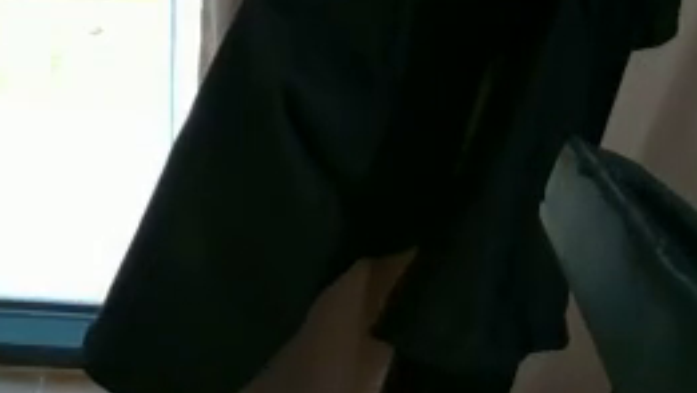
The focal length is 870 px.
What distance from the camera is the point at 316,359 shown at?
1.221 m

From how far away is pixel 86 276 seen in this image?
4.840 feet

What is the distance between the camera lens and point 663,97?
38.15 inches

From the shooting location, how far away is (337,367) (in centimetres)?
123.0
